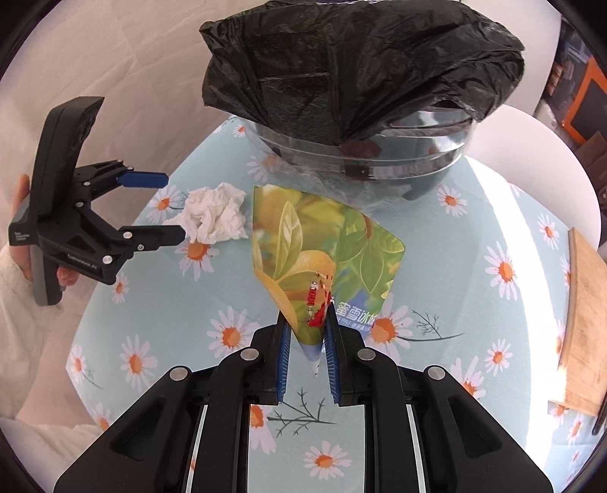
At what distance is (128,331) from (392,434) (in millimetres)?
289

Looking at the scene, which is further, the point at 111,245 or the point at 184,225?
the point at 184,225

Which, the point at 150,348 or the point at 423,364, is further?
the point at 150,348

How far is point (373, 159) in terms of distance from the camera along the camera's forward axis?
0.457ft

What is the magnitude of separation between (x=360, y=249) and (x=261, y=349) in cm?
7.1

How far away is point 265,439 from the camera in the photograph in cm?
15.3

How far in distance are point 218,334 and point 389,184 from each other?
19.6cm

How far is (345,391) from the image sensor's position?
0.06m

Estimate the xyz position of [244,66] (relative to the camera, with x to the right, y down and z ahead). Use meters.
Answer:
(-0.033, -0.106, 0.098)

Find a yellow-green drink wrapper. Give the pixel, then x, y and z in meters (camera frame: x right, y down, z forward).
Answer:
(323, 254), at (0.009, 0.001, 0.105)

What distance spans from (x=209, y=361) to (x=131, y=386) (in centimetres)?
12.4

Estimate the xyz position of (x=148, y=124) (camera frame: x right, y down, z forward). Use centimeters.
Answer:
(-34.4, -28.4, 37.8)

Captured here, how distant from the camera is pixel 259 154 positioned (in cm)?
28.7

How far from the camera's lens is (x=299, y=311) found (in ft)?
0.34

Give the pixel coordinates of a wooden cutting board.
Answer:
(584, 315)

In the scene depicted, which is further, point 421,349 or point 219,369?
point 421,349

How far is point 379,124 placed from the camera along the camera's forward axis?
4.02 inches

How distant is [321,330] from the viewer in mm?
105

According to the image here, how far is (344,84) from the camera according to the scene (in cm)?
8.7
